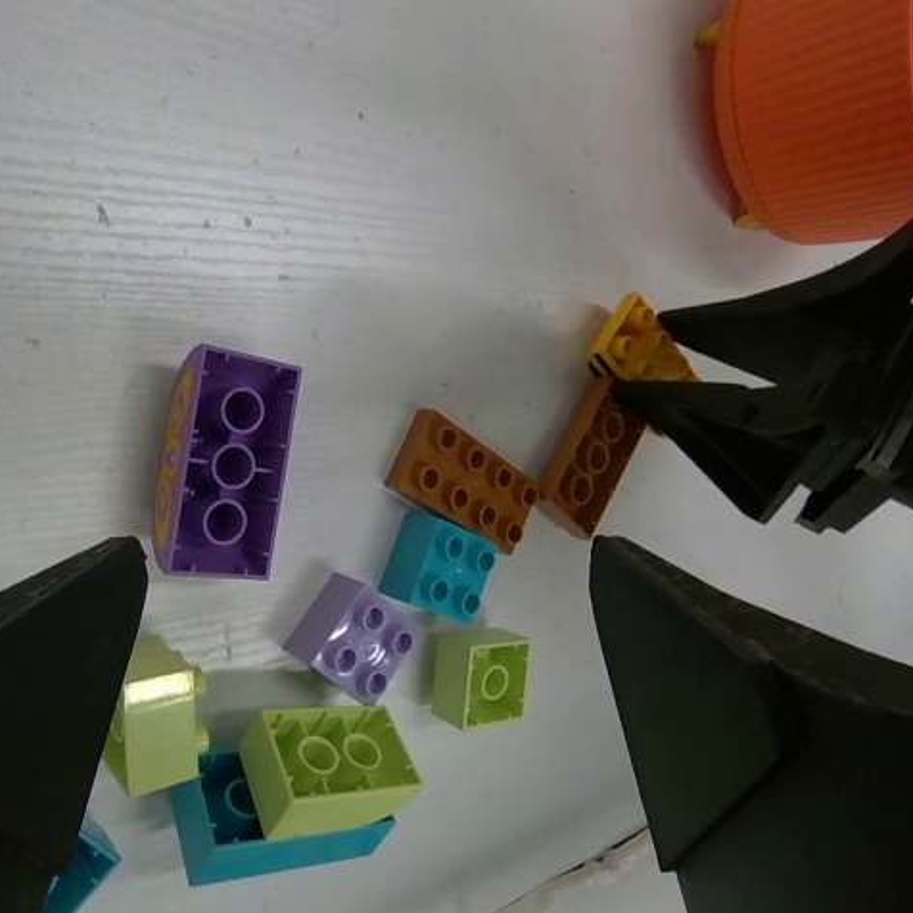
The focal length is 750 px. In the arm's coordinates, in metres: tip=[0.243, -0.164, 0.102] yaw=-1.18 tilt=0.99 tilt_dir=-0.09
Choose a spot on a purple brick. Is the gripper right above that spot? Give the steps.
Purple brick: pixel (229, 461)
Where the gripper would land: (217, 518)
Error right in the picture: about 0.006 m
Error up in the picture: about 0.016 m
Picture right, in the arm's axes = (cos(yaw), sin(yaw)) = (cos(-1.18), sin(-1.18)) = (0.381, -0.925)
Picture up, in the arm's axes = (-sin(yaw), cos(yaw)) = (0.925, 0.381)
Move = error right * picture right + error up * picture up = 0.006 * (0.381, -0.925) + 0.016 * (0.925, 0.381) = (0.017, 0.001) m
Goal = tip + move = (0.243, -0.164) + (0.017, 0.001) = (0.260, -0.163) m
Length of the move = sqrt(0.017^2 + 0.001^2) = 0.017 m
Lined up (within 0.02 m)? 0.017 < 0.02, so yes
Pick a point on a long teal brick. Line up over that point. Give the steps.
Long teal brick: pixel (267, 858)
Where the gripper would land: (217, 518)
Error right in the picture: about 0.010 m
Error up in the picture: about -0.101 m
Picture right, in the arm's axes = (cos(yaw), sin(yaw)) = (cos(-1.18), sin(-1.18)) = (0.381, -0.925)
Picture up, in the arm's axes = (-sin(yaw), cos(yaw)) = (0.925, 0.381)
Move = error right * picture right + error up * picture up = 0.010 * (0.381, -0.925) + (-0.101) * (0.925, 0.381) = (-0.090, -0.048) m
Goal = tip + move = (0.243, -0.164) + (-0.090, -0.048) = (0.153, -0.212) m
Length of the move = sqrt((-0.090)^2 + (-0.048)^2) = 0.102 m
Lined up before moving (within 0.02 m)? 0.102 >= 0.02, so no
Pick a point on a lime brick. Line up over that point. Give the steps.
Lime brick: pixel (328, 768)
Where the gripper would land: (217, 518)
Error right in the picture: about 0.029 m
Error up in the picture: about -0.077 m
Picture right, in the arm's axes = (cos(yaw), sin(yaw)) = (cos(-1.18), sin(-1.18)) = (0.381, -0.925)
Picture up, in the arm's axes = (-sin(yaw), cos(yaw)) = (0.925, 0.381)
Move = error right * picture right + error up * picture up = 0.029 * (0.381, -0.925) + (-0.077) * (0.925, 0.381) = (-0.060, -0.056) m
Goal = tip + move = (0.243, -0.164) + (-0.060, -0.056) = (0.183, -0.220) m
Length of the move = sqrt((-0.060)^2 + (-0.056)^2) = 0.082 m
Lined up before moving (within 0.02 m)? 0.082 >= 0.02, so no
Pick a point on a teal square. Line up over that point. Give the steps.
Teal square: pixel (440, 564)
Where the gripper would land: (217, 518)
Error right in the picture: about 0.083 m
Error up in the picture: about -0.024 m
Picture right, in the arm's axes = (cos(yaw), sin(yaw)) = (cos(-1.18), sin(-1.18)) = (0.381, -0.925)
Picture up, in the arm's axes = (-sin(yaw), cos(yaw)) = (0.925, 0.381)
Move = error right * picture right + error up * picture up = 0.083 * (0.381, -0.925) + (-0.024) * (0.925, 0.381) = (0.009, -0.086) m
Goal = tip + move = (0.243, -0.164) + (0.009, -0.086) = (0.252, -0.250) m
Length of the move = sqrt(0.009^2 + (-0.086)^2) = 0.086 m
Lined up before moving (within 0.02 m)? 0.086 >= 0.02, so no
